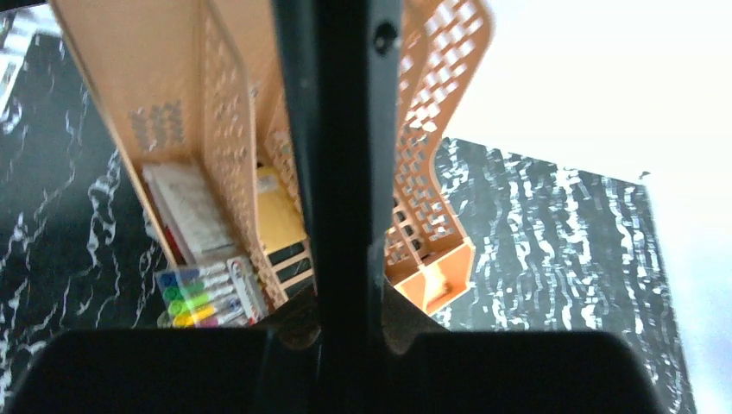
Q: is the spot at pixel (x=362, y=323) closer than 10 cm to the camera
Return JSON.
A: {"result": true}
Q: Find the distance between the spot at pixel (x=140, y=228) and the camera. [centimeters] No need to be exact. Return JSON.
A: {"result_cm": 43}
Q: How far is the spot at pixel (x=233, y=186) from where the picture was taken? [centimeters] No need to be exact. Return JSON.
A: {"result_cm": 37}
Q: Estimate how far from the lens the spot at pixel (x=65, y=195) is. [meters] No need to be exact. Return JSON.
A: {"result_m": 0.41}
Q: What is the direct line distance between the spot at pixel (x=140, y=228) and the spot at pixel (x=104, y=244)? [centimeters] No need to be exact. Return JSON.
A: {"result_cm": 4}
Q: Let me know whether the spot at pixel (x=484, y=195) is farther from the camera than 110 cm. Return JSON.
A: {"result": false}
